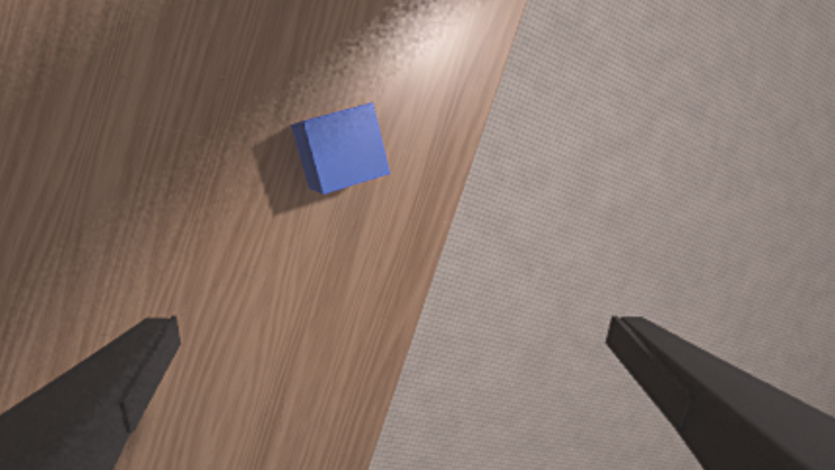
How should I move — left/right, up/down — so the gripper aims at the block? To aim the arm at the block, jog it 0.6 in to the left and 0.3 in up.
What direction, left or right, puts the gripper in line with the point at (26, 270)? In the photo, the point at (26, 270) is found to the left of the gripper.
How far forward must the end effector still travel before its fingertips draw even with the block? In the gripper's forward direction, the gap from the tips to the block measures 6.0 in.
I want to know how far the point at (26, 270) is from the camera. From where the picture was taken, the point at (26, 270) is about 10.0 in away.
